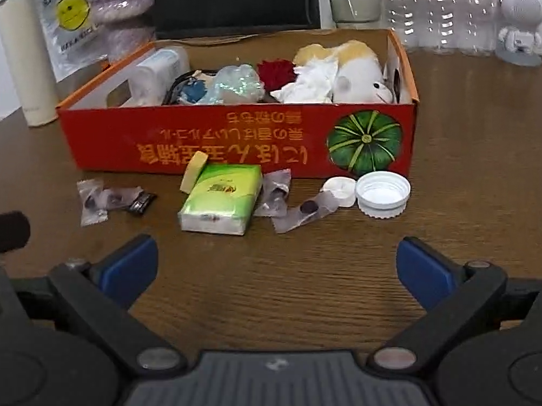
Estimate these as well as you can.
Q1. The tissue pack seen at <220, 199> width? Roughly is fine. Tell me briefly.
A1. About 2 inches across.

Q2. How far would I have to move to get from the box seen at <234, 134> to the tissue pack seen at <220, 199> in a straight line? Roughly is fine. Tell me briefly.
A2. Looks like 2 inches.

